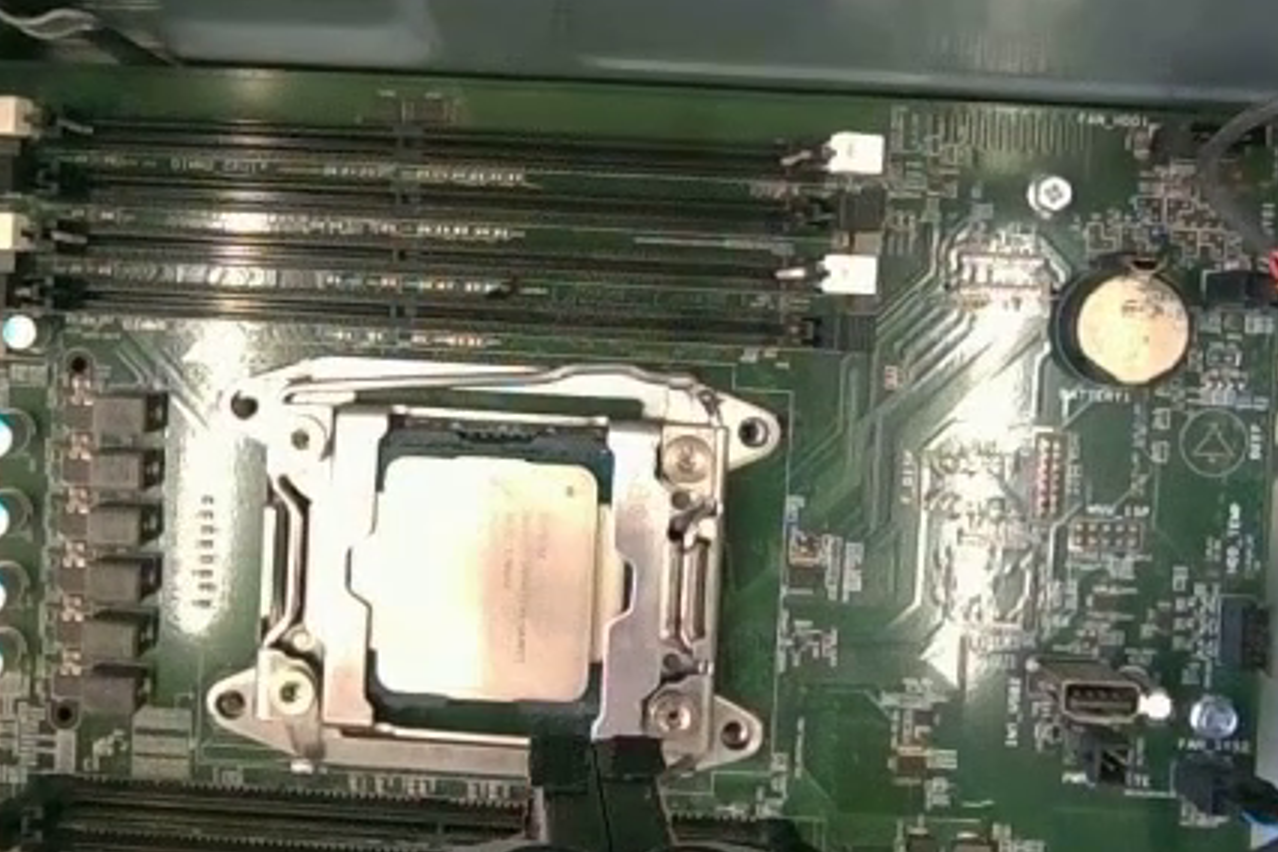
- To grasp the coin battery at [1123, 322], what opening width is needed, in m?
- Somewhere near 0.024 meters.
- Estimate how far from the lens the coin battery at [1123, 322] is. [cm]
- Roughly 21.2 centimeters.
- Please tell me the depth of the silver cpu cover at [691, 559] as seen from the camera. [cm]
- Its depth is about 21.3 centimeters.
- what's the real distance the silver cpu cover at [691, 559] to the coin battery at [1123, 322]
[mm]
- Best guess: 88 millimeters.
